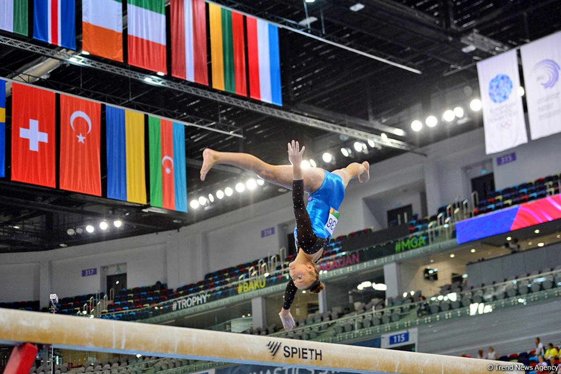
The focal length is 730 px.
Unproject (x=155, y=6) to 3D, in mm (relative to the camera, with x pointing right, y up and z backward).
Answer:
(-2651, 3850, -15523)

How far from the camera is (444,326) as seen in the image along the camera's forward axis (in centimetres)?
1866

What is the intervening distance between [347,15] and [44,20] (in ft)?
21.9

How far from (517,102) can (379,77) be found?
5.49 metres

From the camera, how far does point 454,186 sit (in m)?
24.4

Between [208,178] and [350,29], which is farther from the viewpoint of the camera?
[208,178]

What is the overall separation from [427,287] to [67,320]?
67.6ft

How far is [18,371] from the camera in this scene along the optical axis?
4586 mm

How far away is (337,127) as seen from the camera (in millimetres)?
21719

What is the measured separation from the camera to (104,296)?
97.5ft

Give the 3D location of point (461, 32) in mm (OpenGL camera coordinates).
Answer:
(4473, 3821, -18016)

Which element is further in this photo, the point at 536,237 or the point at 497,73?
the point at 536,237

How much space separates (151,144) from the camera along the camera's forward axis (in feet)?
58.2

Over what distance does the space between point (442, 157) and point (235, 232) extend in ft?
32.3

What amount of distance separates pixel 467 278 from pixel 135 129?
10.3m

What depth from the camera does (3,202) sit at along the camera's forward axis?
84.4 feet

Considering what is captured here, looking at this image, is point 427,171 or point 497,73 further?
point 427,171

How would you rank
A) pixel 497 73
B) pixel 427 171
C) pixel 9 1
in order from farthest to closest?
pixel 427 171
pixel 497 73
pixel 9 1

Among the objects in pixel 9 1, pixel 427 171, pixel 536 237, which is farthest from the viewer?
pixel 427 171

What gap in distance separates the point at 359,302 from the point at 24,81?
11.7 metres

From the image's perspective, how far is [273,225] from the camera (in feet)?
95.3

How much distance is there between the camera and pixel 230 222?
101 ft

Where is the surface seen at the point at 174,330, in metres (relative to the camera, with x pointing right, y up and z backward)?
(-0.71, -0.96, -4.89)
